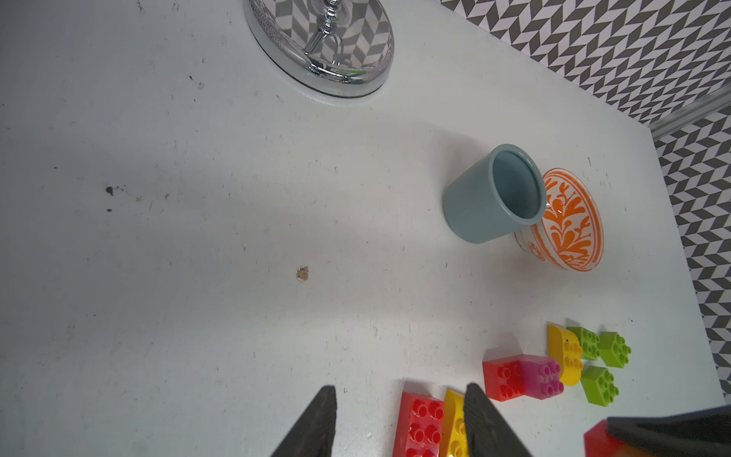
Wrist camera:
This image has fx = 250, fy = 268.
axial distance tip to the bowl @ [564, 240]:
24.1 centimeters
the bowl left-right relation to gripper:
right
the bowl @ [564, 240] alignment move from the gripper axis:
right: 23.1 centimeters, then down: 5.7 centimeters
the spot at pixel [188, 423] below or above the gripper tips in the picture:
below
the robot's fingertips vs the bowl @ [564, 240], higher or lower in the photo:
lower
